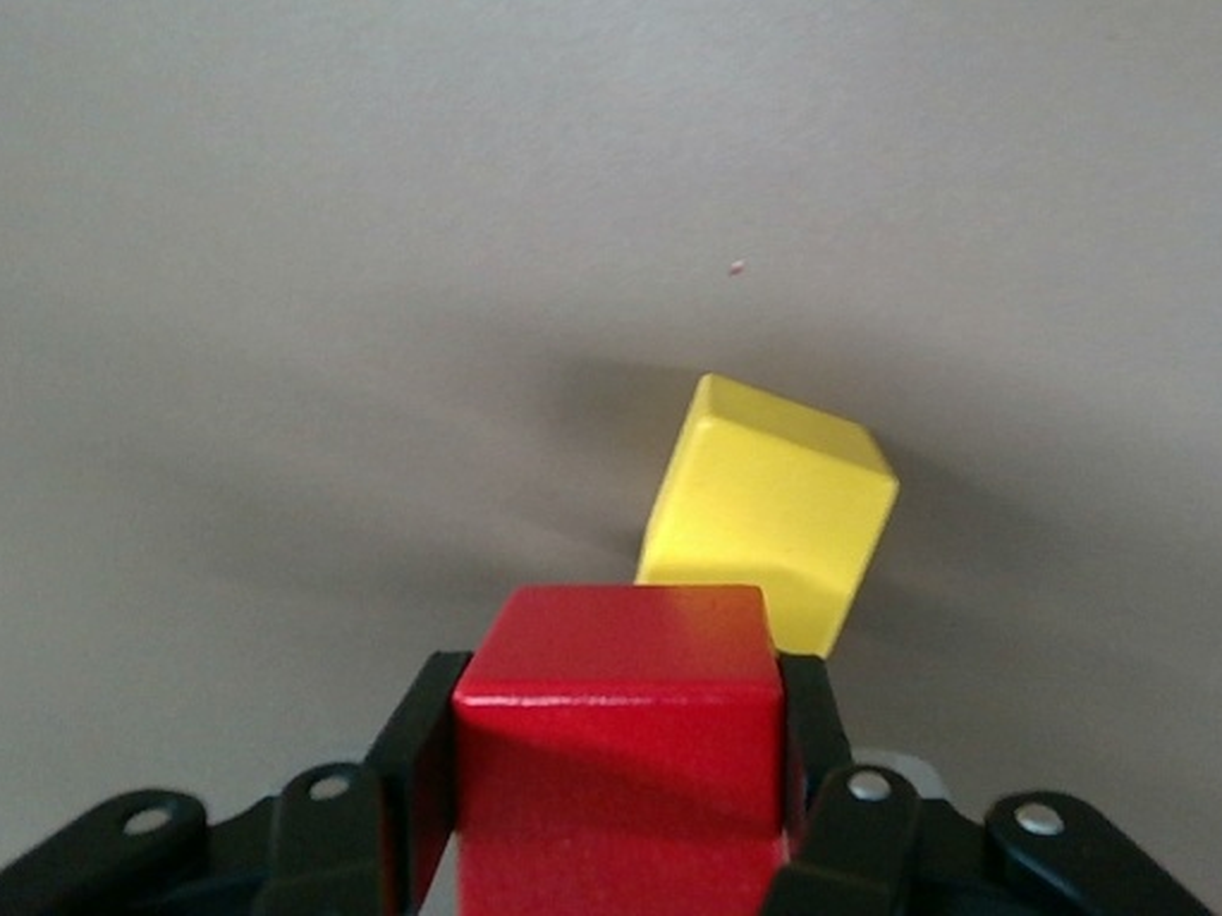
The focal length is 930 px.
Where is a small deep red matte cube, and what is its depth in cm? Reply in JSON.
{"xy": [618, 706], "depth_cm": 13.6}
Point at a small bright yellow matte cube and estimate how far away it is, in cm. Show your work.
Position in the image: (778, 491)
Edges: (665, 480), (872, 556)
Size in pixels = √((872 − 665)² + (556 − 480)²) = 221 px
Actual size ≈ 5.3 cm
Distance from the camera = focal length × actual size ÷ size in pixels = 930 × 5.3 ÷ 221 = 22.3 cm
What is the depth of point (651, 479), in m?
0.268
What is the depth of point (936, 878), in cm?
10.4
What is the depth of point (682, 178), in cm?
25.1
